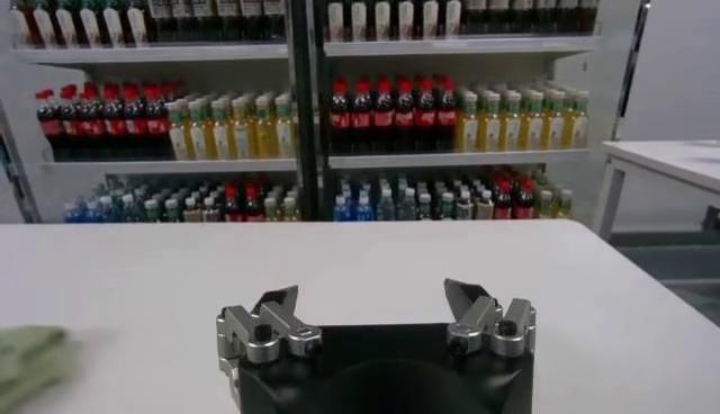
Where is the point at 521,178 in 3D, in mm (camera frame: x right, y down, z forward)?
(573, -120, 1359)

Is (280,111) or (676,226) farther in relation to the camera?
(676,226)

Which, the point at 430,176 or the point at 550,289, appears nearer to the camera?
the point at 550,289

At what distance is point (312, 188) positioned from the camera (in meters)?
1.218

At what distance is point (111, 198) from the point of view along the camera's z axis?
1.346 meters

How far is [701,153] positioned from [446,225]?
2.771 ft

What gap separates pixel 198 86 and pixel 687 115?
229.3cm

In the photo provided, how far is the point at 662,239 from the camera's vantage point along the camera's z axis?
2048 millimetres

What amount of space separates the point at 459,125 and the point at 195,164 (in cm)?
90.1

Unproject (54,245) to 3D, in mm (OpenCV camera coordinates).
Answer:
(-443, 49, 528)

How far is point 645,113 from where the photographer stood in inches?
71.59

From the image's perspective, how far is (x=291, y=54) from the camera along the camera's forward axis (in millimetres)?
1080

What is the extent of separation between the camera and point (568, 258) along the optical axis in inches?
18.31

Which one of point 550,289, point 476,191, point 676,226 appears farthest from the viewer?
point 676,226

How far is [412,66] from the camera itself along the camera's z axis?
1.454 meters

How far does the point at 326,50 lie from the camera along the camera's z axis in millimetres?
1161

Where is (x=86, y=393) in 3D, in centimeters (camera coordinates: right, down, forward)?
(-21.5, 14.1, 28.6)

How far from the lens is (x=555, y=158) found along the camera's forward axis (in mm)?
1247

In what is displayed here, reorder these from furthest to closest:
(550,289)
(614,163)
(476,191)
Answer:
(476,191), (614,163), (550,289)

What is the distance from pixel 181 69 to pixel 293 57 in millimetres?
636

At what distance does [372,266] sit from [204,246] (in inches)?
9.40

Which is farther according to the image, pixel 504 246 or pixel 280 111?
pixel 280 111

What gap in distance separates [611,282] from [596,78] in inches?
42.45
